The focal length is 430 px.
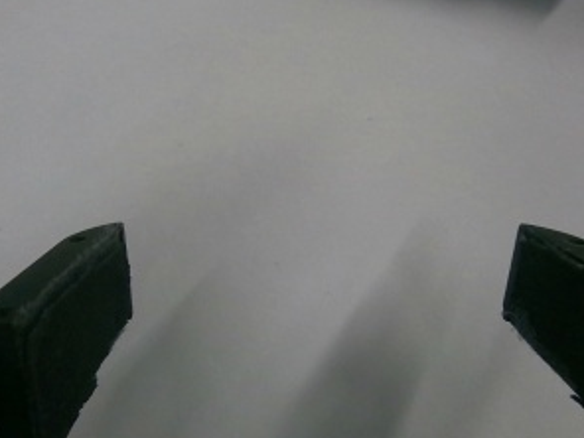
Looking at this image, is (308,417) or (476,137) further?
(476,137)

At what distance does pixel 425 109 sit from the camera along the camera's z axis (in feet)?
0.587

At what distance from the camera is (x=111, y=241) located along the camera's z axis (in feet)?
0.262

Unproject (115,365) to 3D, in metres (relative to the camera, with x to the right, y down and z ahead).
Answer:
(-0.045, 0.037, 0.107)

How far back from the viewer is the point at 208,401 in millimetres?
108

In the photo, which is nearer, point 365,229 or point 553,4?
point 365,229

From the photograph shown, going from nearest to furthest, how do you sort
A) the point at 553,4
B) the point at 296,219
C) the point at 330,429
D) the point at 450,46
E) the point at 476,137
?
the point at 330,429, the point at 296,219, the point at 476,137, the point at 450,46, the point at 553,4

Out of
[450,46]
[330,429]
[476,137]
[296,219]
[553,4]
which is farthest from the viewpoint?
[553,4]

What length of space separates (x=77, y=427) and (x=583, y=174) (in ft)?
0.648

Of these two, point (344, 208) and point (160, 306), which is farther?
point (344, 208)

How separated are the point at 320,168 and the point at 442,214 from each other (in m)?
0.046

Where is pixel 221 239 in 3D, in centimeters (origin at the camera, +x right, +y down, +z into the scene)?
(-2.2, 0.6, 13.1)

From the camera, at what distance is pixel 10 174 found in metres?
0.129

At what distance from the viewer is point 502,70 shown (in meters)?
0.203

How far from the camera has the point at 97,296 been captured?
0.244ft

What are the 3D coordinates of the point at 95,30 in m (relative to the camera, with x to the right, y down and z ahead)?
(-0.079, -0.076, 0.168)

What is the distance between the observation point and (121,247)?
83mm

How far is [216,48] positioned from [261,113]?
3.9 cm

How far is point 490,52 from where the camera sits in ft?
0.687

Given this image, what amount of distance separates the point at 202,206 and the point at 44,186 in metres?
0.048

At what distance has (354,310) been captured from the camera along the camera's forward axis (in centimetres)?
12.8

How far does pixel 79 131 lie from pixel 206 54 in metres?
0.061
